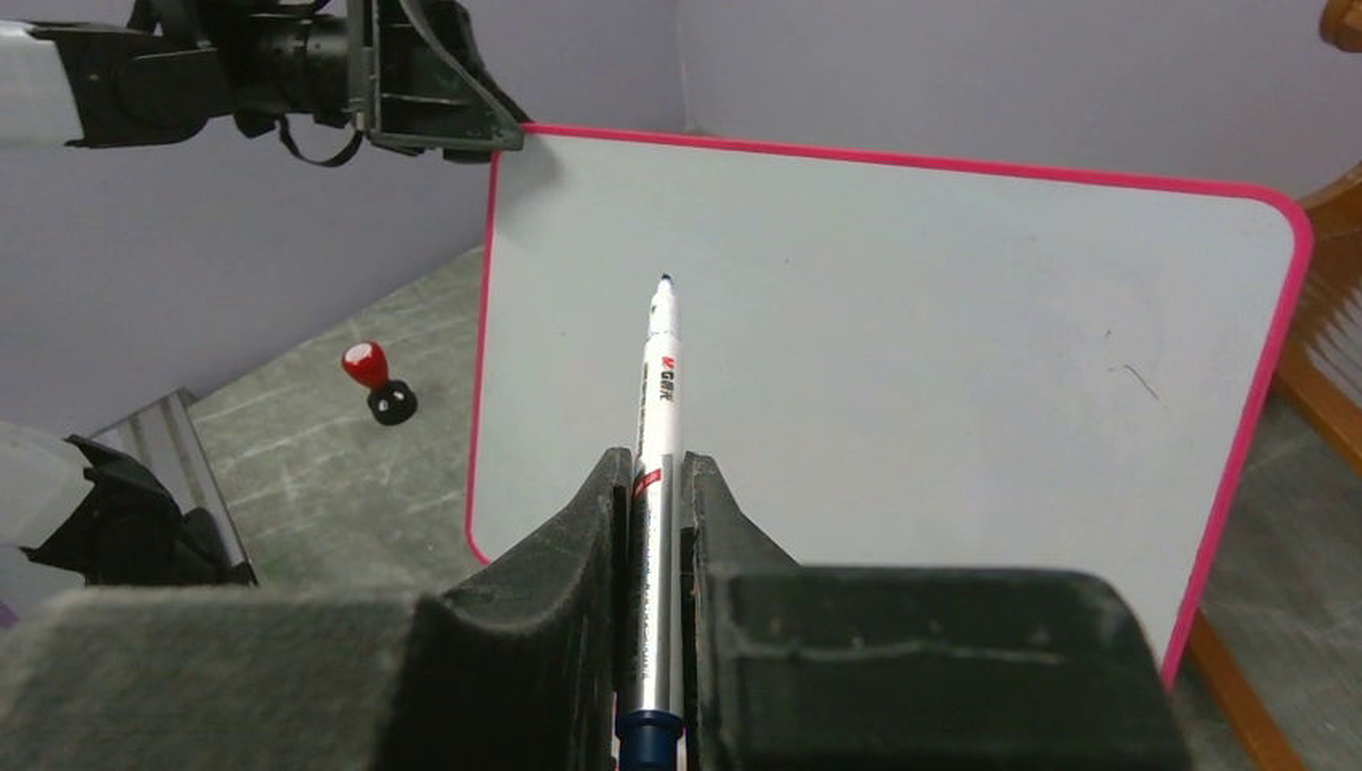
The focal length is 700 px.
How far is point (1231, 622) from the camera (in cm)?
41.3
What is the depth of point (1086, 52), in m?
0.54
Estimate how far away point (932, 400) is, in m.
0.32
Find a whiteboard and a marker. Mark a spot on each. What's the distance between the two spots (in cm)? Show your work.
Whiteboard: at (980, 333), depth: about 30.9 cm
Marker: at (649, 726), depth: about 9.6 cm
Difference across the image: about 15.1 cm
Depth difference = 30.9 - 9.6 = 21.3 cm
Total distance = sqrt(difference across the image^2 + depth difference^2) = sqrt(15.1^2 + 21.3^2) = 26.1 cm
